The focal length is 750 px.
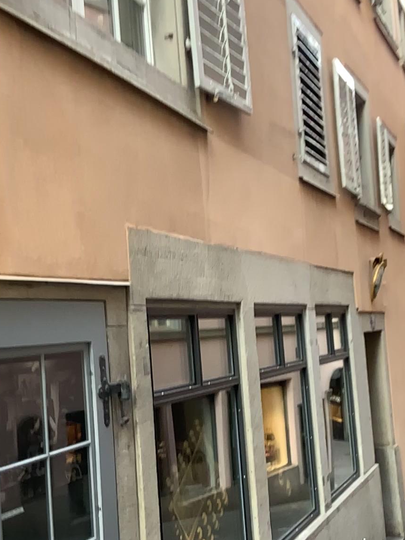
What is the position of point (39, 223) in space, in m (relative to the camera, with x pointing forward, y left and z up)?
(2.83, 0.61, 0.17)

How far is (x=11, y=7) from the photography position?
9.18 feet

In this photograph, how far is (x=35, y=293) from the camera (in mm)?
2772

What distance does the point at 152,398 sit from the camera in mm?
3742

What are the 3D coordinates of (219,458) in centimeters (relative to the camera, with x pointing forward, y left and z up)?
(437, -10, -111)

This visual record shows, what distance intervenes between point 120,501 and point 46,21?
199 centimetres

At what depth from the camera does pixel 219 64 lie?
468cm

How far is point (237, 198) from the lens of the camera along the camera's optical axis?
15.6ft

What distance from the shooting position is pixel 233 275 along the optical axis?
4593mm

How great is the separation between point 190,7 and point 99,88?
1274mm

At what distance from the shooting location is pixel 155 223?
12.2 ft

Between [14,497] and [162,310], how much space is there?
1.37m

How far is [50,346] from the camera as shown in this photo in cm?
290

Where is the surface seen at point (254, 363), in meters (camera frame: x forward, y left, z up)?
(4.80, -0.33, -0.60)

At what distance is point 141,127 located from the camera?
3698 millimetres
